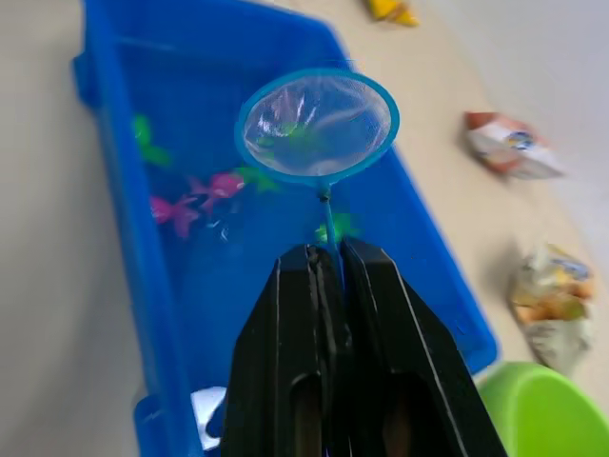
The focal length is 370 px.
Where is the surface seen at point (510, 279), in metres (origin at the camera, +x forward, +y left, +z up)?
(0.431, -0.240, -0.063)

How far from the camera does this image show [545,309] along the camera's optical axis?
1.266 ft

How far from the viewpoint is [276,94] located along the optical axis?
18.0cm

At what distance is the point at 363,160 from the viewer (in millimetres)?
163

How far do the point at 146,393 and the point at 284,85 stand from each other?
0.568 feet

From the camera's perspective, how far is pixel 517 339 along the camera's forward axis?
39.0 cm

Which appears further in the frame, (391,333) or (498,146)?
(498,146)

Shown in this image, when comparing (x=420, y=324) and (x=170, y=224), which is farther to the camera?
(x=170, y=224)

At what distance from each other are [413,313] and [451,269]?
19.6 centimetres

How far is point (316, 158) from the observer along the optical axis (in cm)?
16.8

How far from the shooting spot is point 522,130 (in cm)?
49.7

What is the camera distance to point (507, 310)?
1.322 feet

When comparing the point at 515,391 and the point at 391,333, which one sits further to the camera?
the point at 515,391

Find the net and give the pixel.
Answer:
[317,126]

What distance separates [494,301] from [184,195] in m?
0.339

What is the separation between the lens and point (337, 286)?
0.242ft

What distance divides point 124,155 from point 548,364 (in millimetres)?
434

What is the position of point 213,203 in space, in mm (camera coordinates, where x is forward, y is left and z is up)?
(249, 61, 15)
